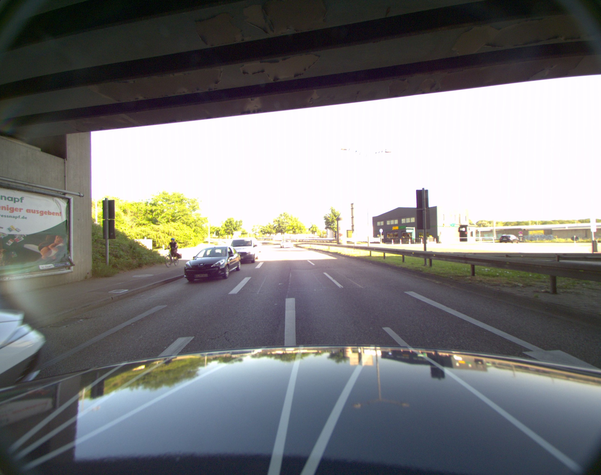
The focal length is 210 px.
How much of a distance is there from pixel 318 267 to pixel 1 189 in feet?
38.5

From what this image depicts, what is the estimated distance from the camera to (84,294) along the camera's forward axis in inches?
258

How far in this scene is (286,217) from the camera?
197 feet

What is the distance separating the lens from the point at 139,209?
5158cm

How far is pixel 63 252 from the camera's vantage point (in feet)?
24.0

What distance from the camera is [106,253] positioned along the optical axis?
11.2m

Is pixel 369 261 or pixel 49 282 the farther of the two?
pixel 369 261

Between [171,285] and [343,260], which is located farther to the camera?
[343,260]

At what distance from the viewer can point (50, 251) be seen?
275 inches

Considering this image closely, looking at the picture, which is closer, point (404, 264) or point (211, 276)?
point (211, 276)

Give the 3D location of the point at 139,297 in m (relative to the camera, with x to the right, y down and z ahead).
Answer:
(-5.34, 1.88, 6.93)

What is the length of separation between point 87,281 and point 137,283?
6.58 feet

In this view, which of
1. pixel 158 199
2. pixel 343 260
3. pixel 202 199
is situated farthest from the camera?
pixel 202 199

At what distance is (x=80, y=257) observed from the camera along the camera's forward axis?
8021 millimetres

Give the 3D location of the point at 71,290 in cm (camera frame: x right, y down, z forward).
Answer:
(-771, 170, 709)

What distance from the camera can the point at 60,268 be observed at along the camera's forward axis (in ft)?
23.3

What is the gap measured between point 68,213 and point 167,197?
171 ft

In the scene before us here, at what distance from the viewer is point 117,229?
4174cm

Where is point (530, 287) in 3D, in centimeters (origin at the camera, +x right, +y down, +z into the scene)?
(632, 130, 583)

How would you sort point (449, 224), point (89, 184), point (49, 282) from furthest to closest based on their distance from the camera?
point (449, 224) > point (89, 184) > point (49, 282)

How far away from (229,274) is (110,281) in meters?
4.68

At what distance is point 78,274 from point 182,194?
5542cm

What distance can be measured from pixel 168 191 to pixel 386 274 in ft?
198
